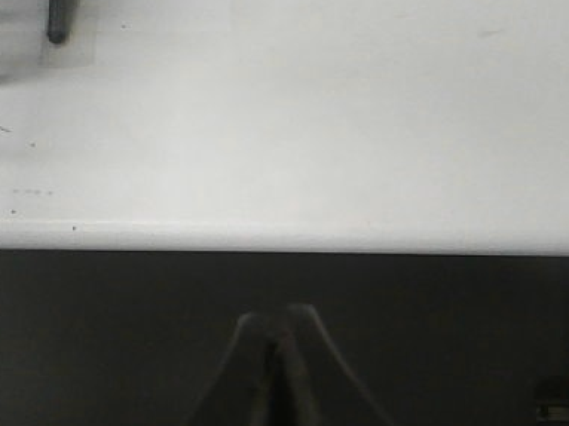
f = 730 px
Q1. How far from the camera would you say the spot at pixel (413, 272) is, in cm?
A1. 110.6 cm

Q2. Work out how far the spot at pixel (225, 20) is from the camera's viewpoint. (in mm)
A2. 411 mm

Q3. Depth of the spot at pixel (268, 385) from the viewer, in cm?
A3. 9.0 cm

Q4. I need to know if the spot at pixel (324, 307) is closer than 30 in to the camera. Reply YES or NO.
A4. NO

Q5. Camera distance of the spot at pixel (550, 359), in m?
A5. 1.064 m

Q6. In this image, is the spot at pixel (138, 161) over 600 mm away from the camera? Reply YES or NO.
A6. NO

